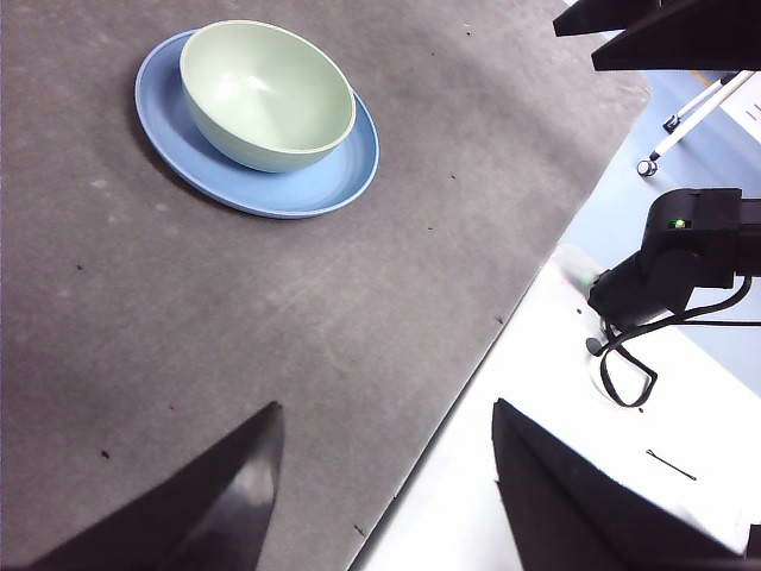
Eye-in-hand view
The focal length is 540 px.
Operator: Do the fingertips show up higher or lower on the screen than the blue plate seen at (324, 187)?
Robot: Lower.
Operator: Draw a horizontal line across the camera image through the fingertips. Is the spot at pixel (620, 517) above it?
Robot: Nope.
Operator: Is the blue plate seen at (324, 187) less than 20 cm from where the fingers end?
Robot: Nope.
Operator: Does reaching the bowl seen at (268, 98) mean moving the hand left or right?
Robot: left
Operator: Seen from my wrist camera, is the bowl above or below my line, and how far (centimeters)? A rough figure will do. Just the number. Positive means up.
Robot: 6
